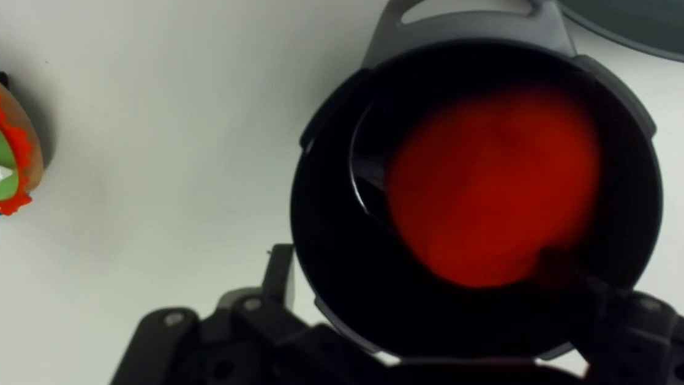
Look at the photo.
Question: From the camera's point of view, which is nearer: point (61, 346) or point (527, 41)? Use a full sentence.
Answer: Of point (61, 346) and point (527, 41), the lower depth value goes to point (527, 41).

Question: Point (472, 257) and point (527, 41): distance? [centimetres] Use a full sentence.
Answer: The real-world distance between point (472, 257) and point (527, 41) is approximately 6.8 centimeters.

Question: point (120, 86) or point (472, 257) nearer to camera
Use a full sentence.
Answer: Between point (120, 86) and point (472, 257), the one closer to the camera is point (472, 257).

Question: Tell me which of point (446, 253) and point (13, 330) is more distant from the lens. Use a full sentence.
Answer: Between point (446, 253) and point (13, 330), the greater distance from the camera belongs to point (13, 330).

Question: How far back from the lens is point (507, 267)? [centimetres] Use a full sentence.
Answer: The distance between the lens and point (507, 267) is 15.3 centimeters.

